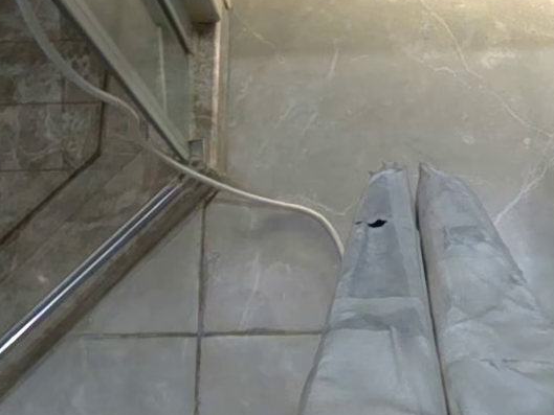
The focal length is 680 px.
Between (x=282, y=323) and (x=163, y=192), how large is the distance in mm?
182

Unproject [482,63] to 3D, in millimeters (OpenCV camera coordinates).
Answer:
(234, -166, 755)

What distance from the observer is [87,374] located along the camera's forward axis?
70.7 centimetres

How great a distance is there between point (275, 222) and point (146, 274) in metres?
0.147

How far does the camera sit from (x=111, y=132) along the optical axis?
75.9cm

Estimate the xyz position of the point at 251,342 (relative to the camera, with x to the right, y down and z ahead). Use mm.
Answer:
(-25, 139, 700)

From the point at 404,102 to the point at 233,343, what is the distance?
32.3 cm

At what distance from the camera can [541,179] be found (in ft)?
2.339

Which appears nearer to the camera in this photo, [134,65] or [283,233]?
[134,65]

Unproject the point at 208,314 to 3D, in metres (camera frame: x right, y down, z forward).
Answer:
(-0.069, 0.111, 0.712)

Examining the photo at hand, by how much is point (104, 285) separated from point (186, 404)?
0.487ft

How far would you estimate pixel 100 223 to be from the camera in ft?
2.366

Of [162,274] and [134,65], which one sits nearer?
[134,65]

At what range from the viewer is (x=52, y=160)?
75.5 cm

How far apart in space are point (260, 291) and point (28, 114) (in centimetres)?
32.0

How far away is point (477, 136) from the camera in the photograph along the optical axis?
0.734 m

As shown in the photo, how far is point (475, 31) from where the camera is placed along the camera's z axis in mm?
765

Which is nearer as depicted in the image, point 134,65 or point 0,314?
point 134,65

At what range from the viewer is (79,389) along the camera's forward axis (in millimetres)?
704

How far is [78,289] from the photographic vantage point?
0.704 m

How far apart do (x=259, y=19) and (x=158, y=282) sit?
1.065ft
